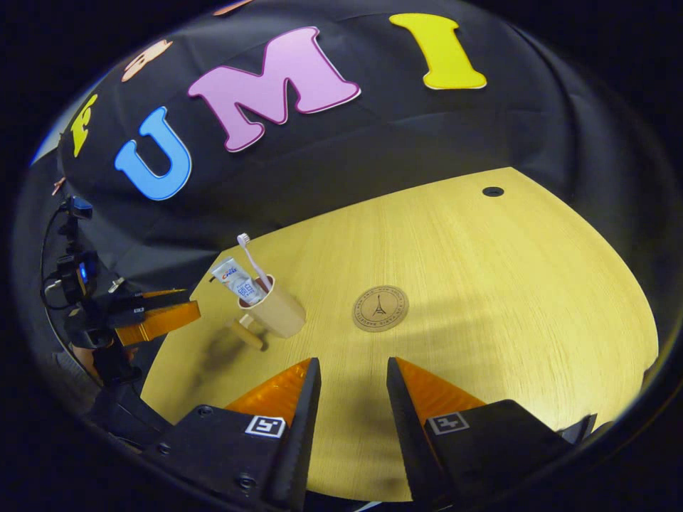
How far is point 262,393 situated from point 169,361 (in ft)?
2.123

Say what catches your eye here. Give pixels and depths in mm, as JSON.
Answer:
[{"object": "bare light-wood desktop", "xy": [496, 270], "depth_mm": 289}]

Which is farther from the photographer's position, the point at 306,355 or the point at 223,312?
the point at 223,312

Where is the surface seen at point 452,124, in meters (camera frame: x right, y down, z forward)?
(0.273, -0.377, 0.431)

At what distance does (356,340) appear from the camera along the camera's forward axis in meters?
0.311

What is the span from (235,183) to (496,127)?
0.750 m

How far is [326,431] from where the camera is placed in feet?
0.677

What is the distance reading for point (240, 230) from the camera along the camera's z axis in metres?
0.740

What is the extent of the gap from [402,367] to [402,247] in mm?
333

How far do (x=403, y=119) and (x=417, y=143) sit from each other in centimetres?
8.3

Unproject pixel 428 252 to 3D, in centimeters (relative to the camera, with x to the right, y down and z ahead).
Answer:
(15.6, -0.7, 38.8)

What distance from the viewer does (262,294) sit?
1.184 feet

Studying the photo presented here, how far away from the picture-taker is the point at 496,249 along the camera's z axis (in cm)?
31.9

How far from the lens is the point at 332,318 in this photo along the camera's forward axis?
0.367 metres

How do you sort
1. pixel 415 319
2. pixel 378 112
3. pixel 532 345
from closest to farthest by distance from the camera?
pixel 532 345 → pixel 415 319 → pixel 378 112

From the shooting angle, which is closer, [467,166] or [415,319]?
[415,319]

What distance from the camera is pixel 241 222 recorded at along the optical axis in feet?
2.333

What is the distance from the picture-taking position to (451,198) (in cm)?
48.9
